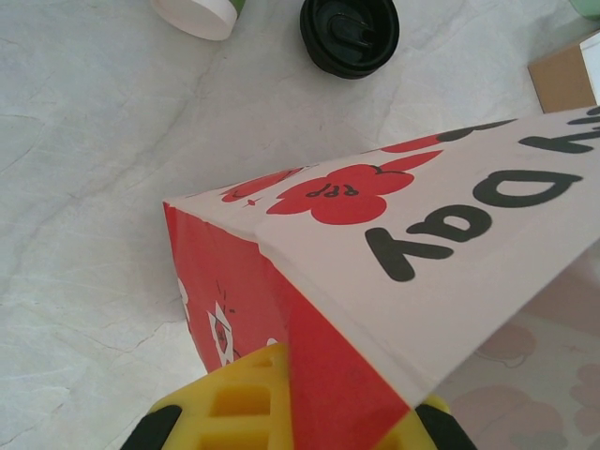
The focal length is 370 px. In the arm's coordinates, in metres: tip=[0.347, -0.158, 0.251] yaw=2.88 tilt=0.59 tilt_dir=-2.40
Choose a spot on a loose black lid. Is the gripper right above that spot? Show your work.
Loose black lid: pixel (349, 33)
Going straight down, the gripper lands at: (203, 278)
Offset right in the image ≈ 0.125 m
Offset up in the image ≈ 0.220 m
Image right, in the arm's axes = (cos(yaw), sin(yaw)) = (cos(2.88), sin(2.88)) = (-0.966, 0.259)
Image up, in the arm's axes = (-sin(yaw), cos(yaw)) = (-0.259, -0.966)
Move = offset right × image right + offset up × image up = 0.125 × (-0.966, 0.259) + 0.220 × (-0.259, -0.966) = (-0.178, -0.180) m
Target = tip + move = (0.347, -0.158) + (-0.178, -0.180) = (0.169, -0.338) m
Distance to move = √((-0.178)² + (-0.180)²) = 0.253 m
Lined up (within 0.02 m)? 0.253 ≥ 0.02, so no
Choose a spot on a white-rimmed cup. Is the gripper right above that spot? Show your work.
White-rimmed cup: pixel (195, 14)
Going straight down, the gripper lands at: (203, 278)
Offset right in the image ≈ -0.012 m
Offset up in the image ≈ 0.199 m
Image right, in the arm's axes = (cos(yaw), sin(yaw)) = (cos(2.88), sin(2.88)) = (-0.966, 0.259)
Image up, in the arm's axes = (-sin(yaw), cos(yaw)) = (-0.259, -0.966)
Move = offset right × image right + offset up × image up = -0.012 × (-0.966, 0.259) + 0.199 × (-0.259, -0.966) = (-0.040, -0.195) m
Target = tip + move = (0.347, -0.158) + (-0.040, -0.195) = (0.307, -0.353) m
Distance to move = √((-0.040)² + (-0.195)²) = 0.199 m
Lined up (within 0.02 m)? 0.199 ≥ 0.02, so no
